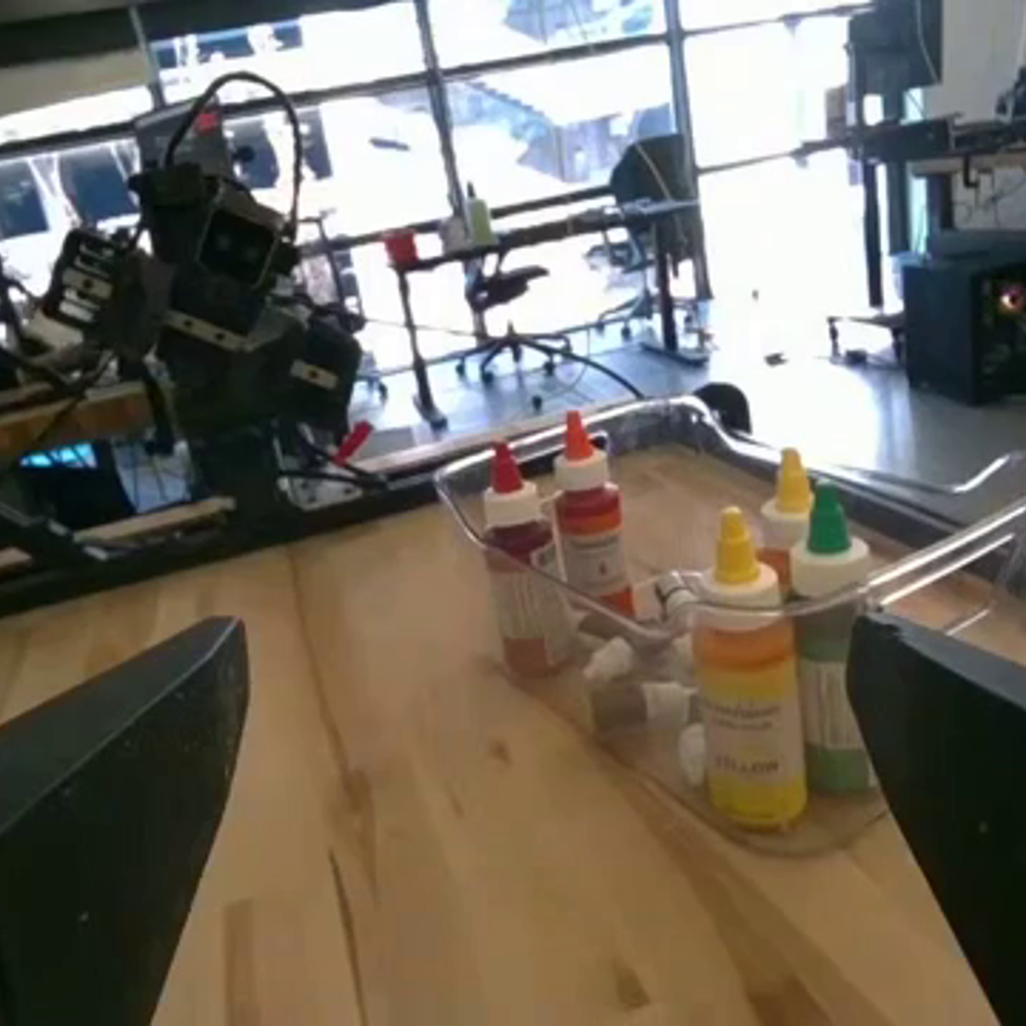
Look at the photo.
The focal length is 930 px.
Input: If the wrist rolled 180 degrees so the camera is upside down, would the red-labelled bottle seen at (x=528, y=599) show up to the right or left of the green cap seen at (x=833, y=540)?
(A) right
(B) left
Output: (A) right
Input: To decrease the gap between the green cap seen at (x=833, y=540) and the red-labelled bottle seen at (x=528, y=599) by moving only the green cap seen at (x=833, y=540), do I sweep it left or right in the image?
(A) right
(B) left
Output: (B) left
